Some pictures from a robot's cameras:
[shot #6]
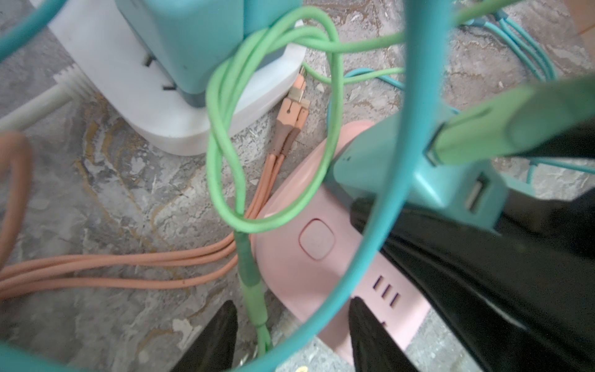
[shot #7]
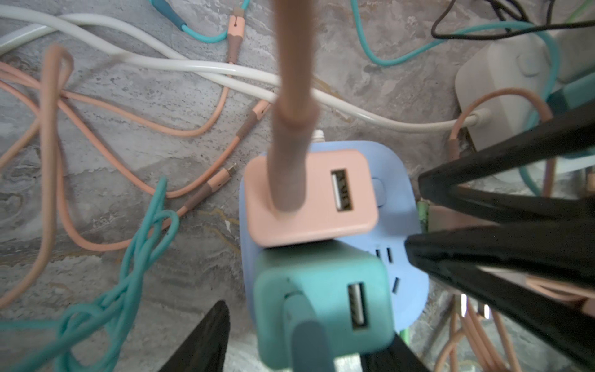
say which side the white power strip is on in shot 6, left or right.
left

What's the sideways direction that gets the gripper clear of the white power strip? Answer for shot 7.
left

